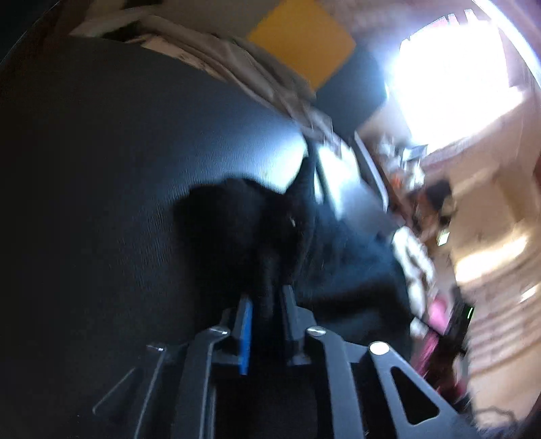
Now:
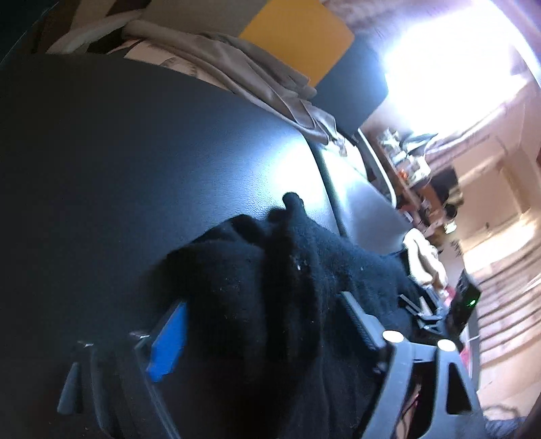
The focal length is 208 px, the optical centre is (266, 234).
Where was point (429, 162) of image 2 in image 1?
[424, 171]
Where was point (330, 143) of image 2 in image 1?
[326, 142]
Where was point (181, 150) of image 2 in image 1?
[193, 134]
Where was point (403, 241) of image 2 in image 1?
[393, 239]
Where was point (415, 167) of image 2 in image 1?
[409, 175]
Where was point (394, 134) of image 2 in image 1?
[390, 139]
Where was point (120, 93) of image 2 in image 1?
[139, 79]
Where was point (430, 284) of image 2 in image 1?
[418, 280]
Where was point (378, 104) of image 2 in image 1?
[375, 110]
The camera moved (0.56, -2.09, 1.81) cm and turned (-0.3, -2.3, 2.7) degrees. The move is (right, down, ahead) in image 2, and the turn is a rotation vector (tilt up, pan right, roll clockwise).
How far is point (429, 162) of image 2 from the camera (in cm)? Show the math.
In image 1: (424, 171)
Lens distortion: too large to triangulate
Estimated depth ≈ 132.0 cm
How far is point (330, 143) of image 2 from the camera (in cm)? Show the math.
In image 1: (326, 142)
Lens distortion: too large to triangulate
Estimated depth ≈ 69.6 cm
